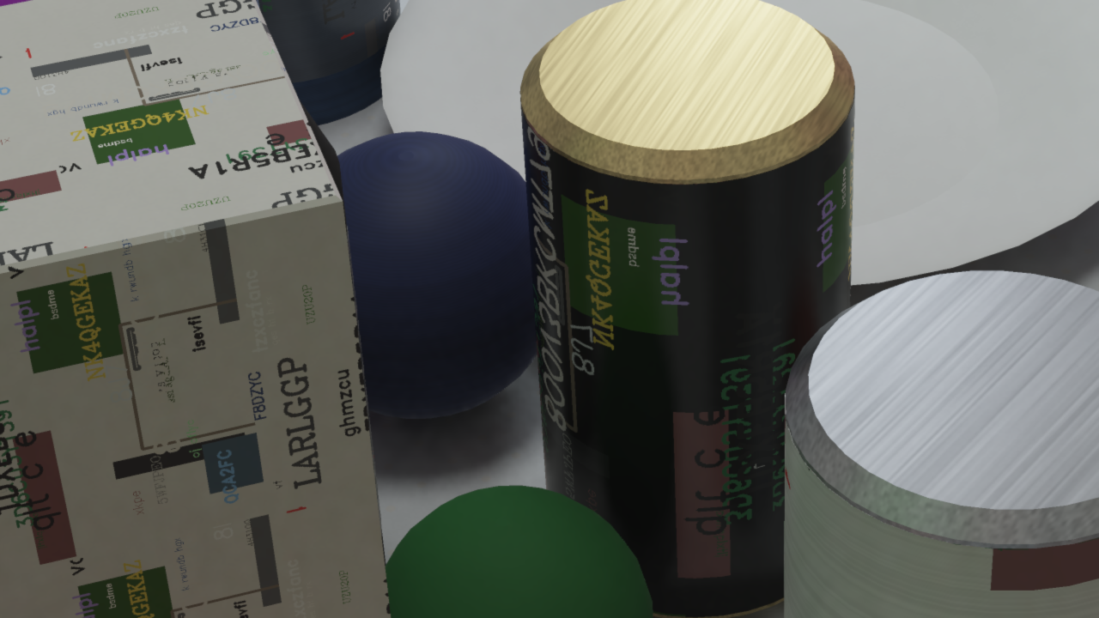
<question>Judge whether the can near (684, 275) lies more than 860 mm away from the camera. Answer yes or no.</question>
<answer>no</answer>
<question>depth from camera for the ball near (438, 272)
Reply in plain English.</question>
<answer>608 mm or so.</answer>
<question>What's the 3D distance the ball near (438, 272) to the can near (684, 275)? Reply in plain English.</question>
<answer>92 mm or so.</answer>
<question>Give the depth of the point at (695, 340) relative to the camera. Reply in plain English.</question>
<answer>541 mm.</answer>
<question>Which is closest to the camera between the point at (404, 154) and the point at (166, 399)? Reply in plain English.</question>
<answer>Looks like the point at (166, 399).</answer>
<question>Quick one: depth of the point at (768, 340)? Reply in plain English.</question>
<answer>The point at (768, 340) sits about 545 mm away.</answer>
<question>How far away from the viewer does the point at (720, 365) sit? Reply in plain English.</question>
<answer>The point at (720, 365) sits about 545 mm away.</answer>
